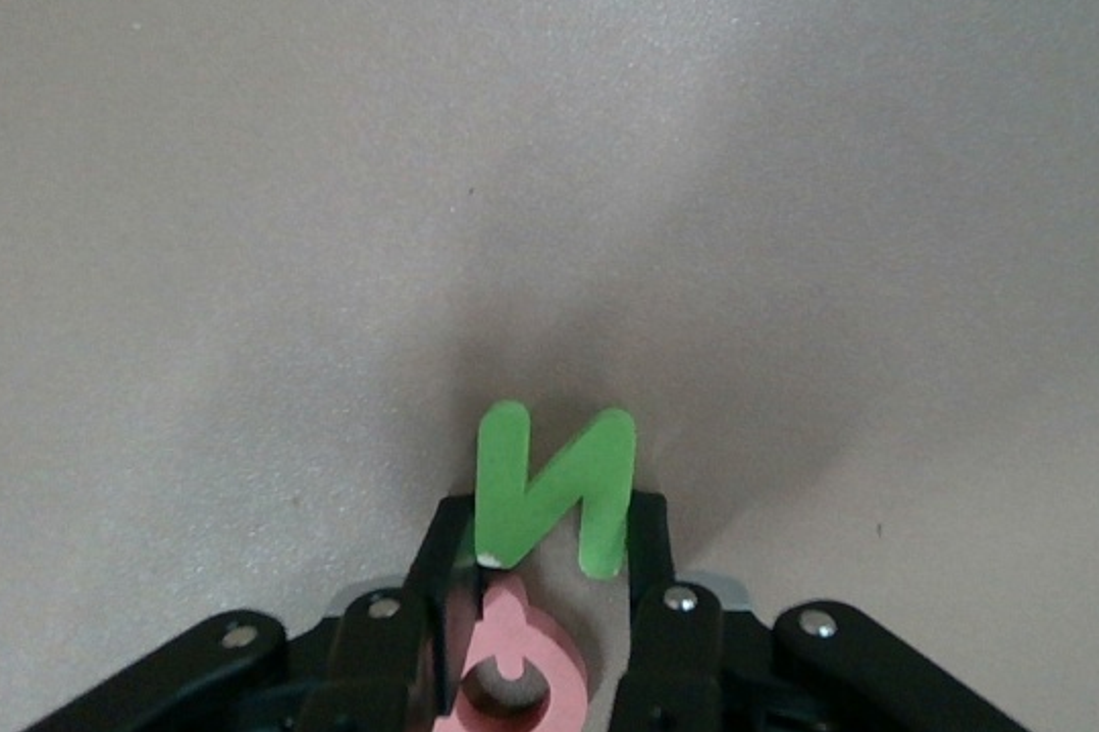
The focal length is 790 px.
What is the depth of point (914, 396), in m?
0.155
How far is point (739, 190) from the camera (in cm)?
15.3
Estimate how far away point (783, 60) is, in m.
0.151
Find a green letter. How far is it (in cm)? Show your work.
Pixel: (518, 510)
Edge pixels: (477, 485), (630, 494)
Size in pixels = sqrt((630 - 477)^2 + (494 - 485)^2) = 153 px
True size: about 2.8 cm
Depth = focal length * true size / size in pixels = 790 * 2.8 / 153 = 14.5 cm
